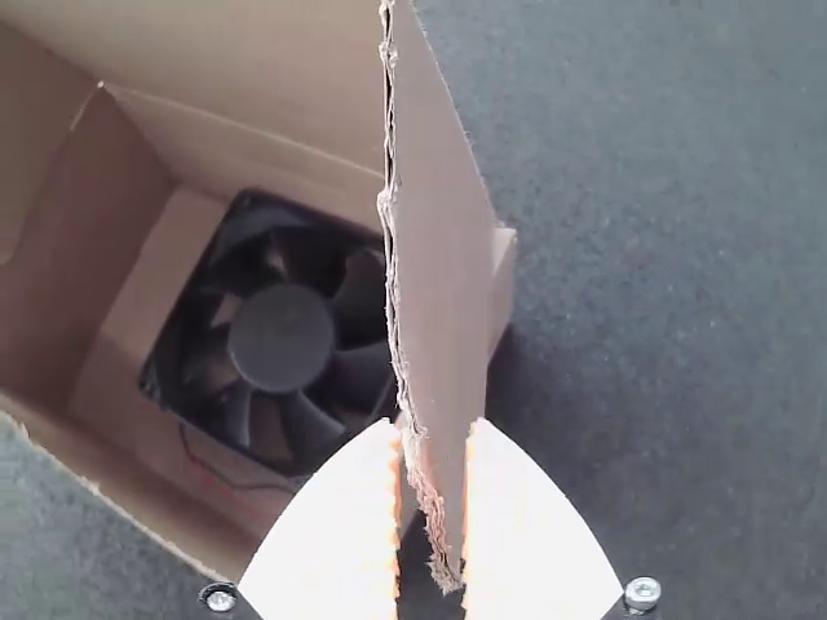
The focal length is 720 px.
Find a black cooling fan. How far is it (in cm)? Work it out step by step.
Location: (272, 358)
Endpoints: (236, 448), (352, 226)
Size in the image = √((352 − 236)² + (448 − 226)²) = 250 px
True size ≈ 9.4 cm
Depth = focal length × true size / size in the image = 720 × 9.4 / 250 = 27.1 cm
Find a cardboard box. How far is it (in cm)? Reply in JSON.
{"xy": [150, 109], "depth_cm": 23.7}
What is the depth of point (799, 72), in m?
0.307
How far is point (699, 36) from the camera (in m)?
0.318
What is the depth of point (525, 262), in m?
0.290
